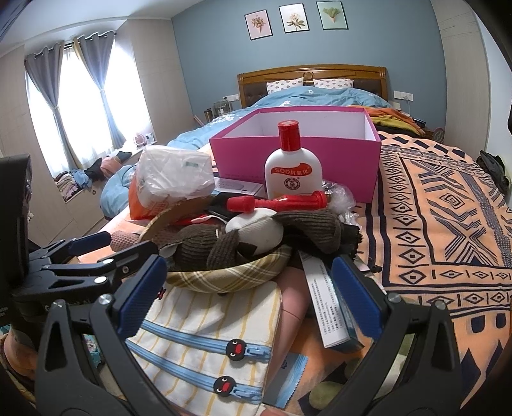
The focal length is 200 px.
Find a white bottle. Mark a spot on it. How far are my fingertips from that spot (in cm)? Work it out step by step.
Where the fingertips would meet: pixel (249, 255), depth ≈ 12.9 cm
White bottle: pixel (292, 169), depth ≈ 21.2 cm
Ahead = object depth - fingertip depth = 21.2 - 12.9 = 8.3 cm
Right of the fingertips ≈ 4.8 cm
Down from the fingertips ≈ -7.1 cm
Straight-line distance = √(ahead² + right² + down²) = √(8.3² + 4.8² + (-7.1)²) = 11.9 cm
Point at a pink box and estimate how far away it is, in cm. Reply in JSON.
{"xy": [352, 161], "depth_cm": 25.5}
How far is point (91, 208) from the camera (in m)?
1.633
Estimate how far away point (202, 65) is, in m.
2.244
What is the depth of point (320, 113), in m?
0.438
